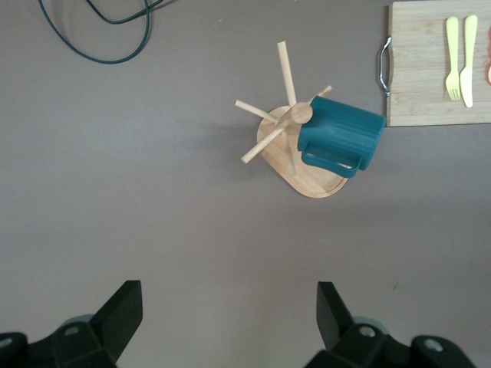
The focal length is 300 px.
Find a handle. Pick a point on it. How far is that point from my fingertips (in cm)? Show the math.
Where the fingertips would meet: pixel (229, 299), depth ≈ 16.4 cm
Handle: pixel (453, 22), depth ≈ 57.5 cm
Forward = object depth − fingertip depth = 57.5 − 16.4 = 41.1 cm
Right of the fingertips ≈ 41.0 cm
Down from the fingertips ≈ -38.3 cm
Distance = √(forward² + right² + down²) = √(41.1² + 41.0² + (-38.3)²) = 69.5 cm
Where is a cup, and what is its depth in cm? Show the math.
Location: (338, 141)
Edge pixels: (327, 169), (350, 106)
Apparent size = √((350 − 327)² + (169 − 106)²) = 67 px
Physical size ≈ 8.5 cm
Distance = focal length × physical size / apparent size = 300 × 8.5 / 67 = 38.1 cm
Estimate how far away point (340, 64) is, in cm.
60.7
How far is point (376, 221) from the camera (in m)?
0.65
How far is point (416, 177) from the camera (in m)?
0.64
